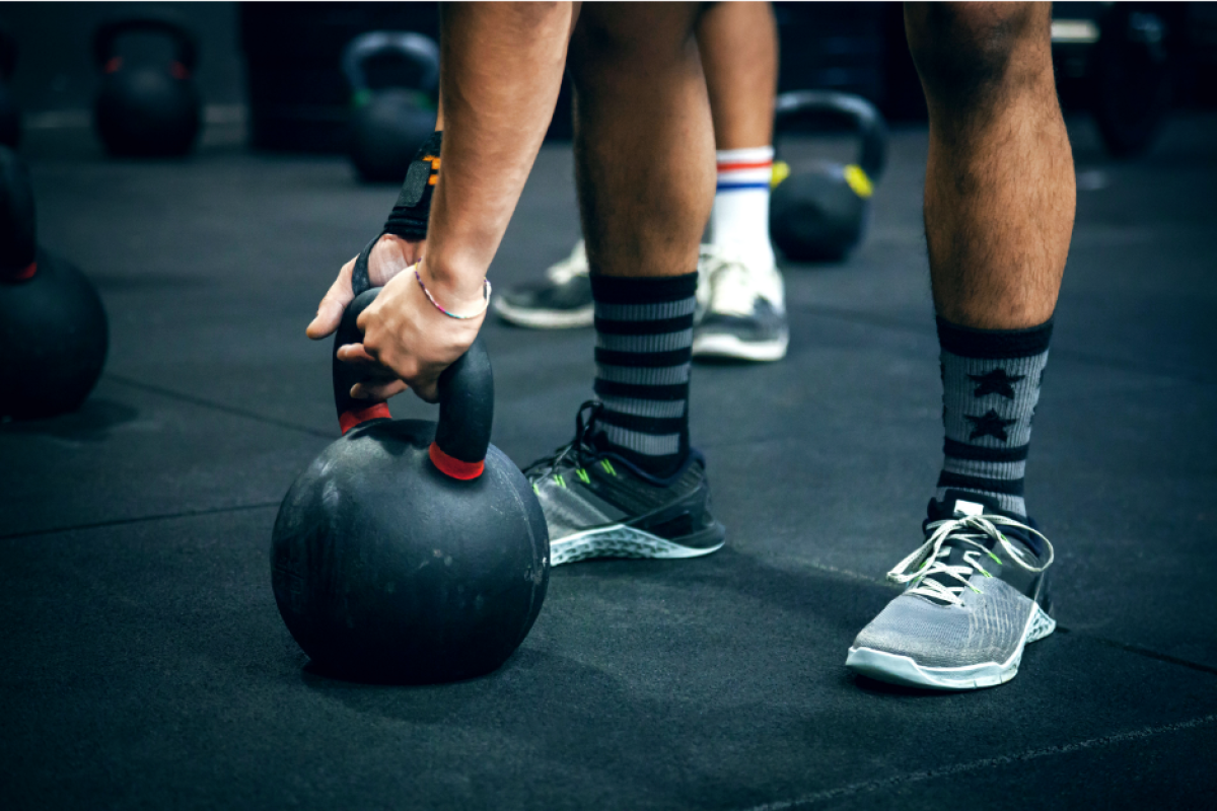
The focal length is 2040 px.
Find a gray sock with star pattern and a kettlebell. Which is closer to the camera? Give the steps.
Gray sock with star pattern: pixel (990, 408), depth ≈ 154.1 cm
Kettlebell: pixel (409, 536), depth ≈ 139.0 cm
Depths: 139.0 < 154.1
Closer to the camera: kettlebell
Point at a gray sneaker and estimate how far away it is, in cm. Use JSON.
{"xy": [961, 602], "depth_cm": 150.0}
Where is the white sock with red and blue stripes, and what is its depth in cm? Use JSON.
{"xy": [743, 205], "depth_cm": 259.5}
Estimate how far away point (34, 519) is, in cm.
176.2
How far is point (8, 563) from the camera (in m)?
1.647
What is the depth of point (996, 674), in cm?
145.6
